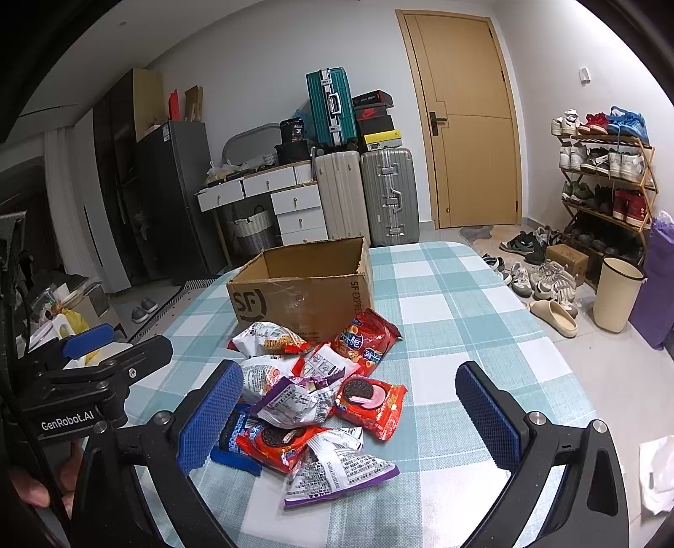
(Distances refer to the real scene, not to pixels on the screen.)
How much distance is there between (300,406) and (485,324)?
290 millimetres

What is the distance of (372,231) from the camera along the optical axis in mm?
1914

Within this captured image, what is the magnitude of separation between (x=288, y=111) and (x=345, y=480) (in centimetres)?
261.4

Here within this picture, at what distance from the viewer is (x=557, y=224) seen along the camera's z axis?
177.2cm

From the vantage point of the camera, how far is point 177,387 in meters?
0.32

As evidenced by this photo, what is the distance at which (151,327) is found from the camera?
161.4 cm

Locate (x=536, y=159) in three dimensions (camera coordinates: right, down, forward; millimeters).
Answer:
(1904, -1337, 1841)

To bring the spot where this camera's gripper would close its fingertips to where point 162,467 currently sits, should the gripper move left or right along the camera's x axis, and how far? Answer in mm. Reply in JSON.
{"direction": "left", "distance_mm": 47}

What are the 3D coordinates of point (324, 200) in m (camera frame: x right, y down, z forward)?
(-0.183, -0.680, 1.833)

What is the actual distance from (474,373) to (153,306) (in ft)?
8.62

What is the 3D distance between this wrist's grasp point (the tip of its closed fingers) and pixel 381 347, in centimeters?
18.6

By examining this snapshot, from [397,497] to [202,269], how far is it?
2.49 meters

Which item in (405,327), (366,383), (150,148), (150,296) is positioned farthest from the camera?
(150,296)

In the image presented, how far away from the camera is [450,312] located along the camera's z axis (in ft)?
1.29

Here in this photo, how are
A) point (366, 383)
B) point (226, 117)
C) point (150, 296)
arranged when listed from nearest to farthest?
1. point (366, 383)
2. point (226, 117)
3. point (150, 296)

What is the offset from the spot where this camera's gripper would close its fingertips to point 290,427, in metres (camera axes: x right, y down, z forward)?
(-0.054, 0.088, 0.080)

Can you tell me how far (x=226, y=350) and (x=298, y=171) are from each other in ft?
5.62

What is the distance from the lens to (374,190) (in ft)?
5.89

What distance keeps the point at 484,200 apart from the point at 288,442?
8.923 feet

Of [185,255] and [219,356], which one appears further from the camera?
[185,255]

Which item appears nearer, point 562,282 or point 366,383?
point 366,383

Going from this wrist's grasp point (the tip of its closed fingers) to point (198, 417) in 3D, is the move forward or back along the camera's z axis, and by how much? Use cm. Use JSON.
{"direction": "back", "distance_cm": 6.4}

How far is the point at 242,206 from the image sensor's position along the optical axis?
211.6cm

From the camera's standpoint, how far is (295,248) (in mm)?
480

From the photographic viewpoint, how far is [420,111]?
1.89 m

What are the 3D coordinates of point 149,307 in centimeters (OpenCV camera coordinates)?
(-184.0, 14.9, 186.2)

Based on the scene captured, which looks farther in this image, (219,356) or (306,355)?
(219,356)
